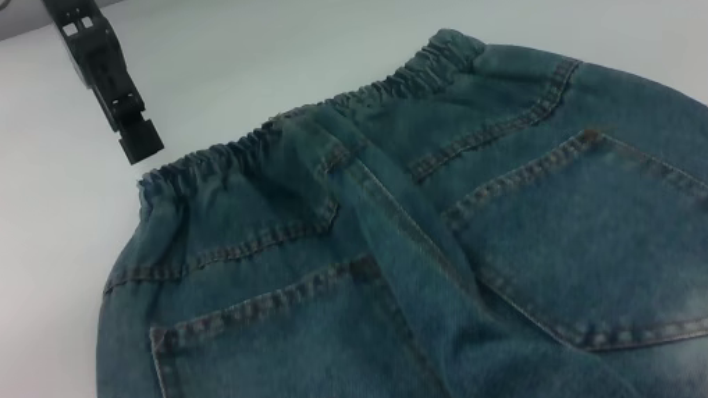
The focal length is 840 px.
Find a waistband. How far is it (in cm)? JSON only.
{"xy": [449, 53], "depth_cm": 53.2}
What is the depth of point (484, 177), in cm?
44.1
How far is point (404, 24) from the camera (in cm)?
64.9
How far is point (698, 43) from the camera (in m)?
0.528
